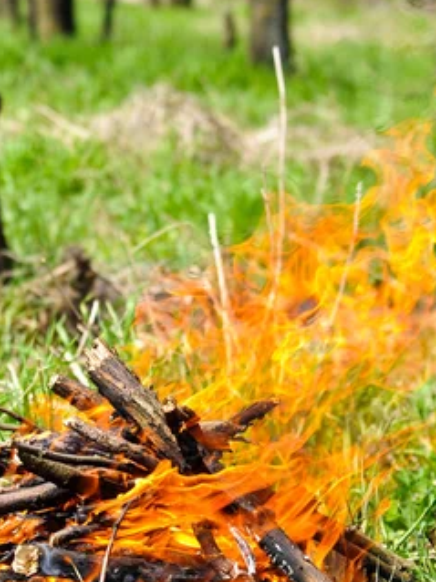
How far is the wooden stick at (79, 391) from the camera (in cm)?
323.2
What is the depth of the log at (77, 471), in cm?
288.9
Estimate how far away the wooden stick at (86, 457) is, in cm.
293.8
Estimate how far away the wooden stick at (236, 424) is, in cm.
311.1
